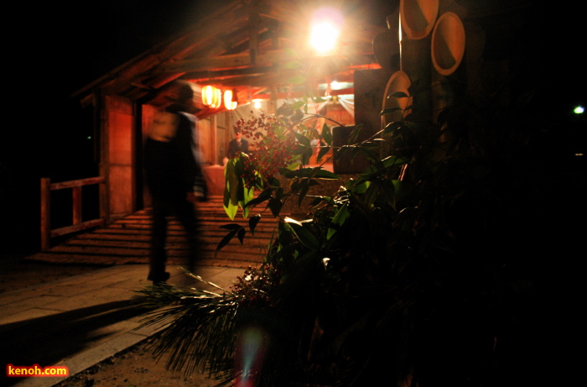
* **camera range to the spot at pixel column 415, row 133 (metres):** 1.68
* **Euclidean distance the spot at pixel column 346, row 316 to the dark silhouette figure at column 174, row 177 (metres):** 2.10
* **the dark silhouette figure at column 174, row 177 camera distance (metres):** 3.30
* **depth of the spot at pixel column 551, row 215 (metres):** 1.60
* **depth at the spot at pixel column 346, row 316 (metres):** 1.64
